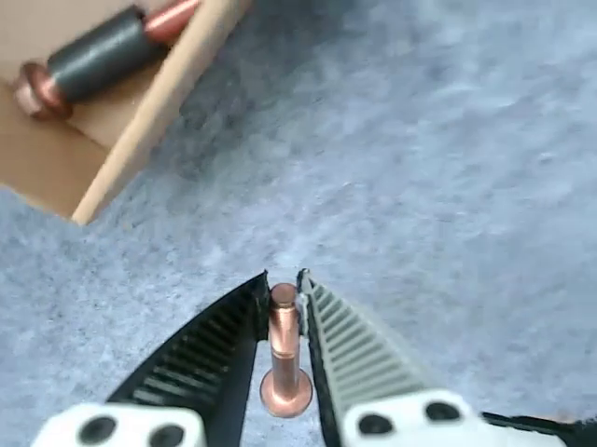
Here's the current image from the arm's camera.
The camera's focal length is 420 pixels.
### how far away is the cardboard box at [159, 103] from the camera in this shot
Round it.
0.11 m

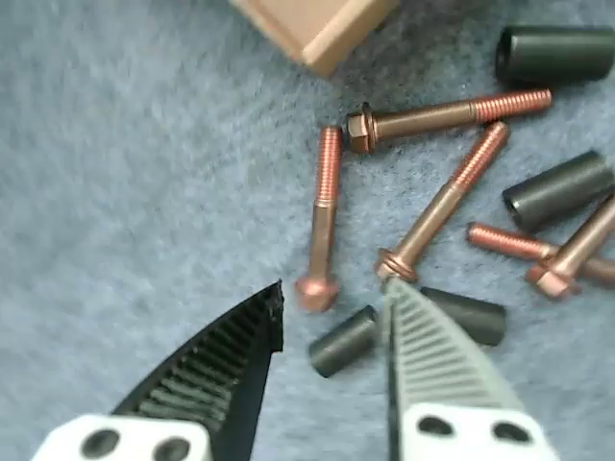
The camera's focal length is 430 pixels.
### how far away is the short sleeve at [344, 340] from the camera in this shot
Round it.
0.19 m

